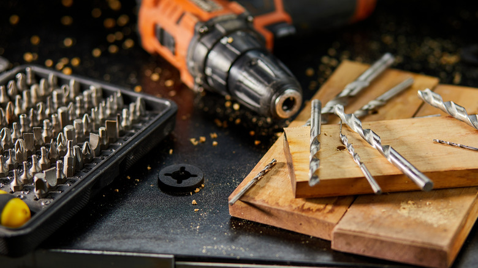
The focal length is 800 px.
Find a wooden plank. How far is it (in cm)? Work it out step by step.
Location: (279, 182)
Edges: (264, 223), (387, 70)
Size in the image = sqrt((387 - 264)^2 + (223 - 70)^2) = 196 px
Real size: about 13.0 cm
Depth = focal length * real size / size in the image = 800 * 13.0 / 196 = 53.1 cm
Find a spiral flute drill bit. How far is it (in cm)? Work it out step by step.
Location: (384, 150)
Edges: (335, 107), (431, 189)
Size in the image = sqrt((431 - 335)^2 + (189 - 107)^2) = 126 px
Real size: about 8.3 cm
Depth = focal length * real size / size in the image = 800 * 8.3 / 126 = 52.7 cm
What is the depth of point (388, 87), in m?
0.683
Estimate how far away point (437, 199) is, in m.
0.525
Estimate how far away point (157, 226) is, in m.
0.533
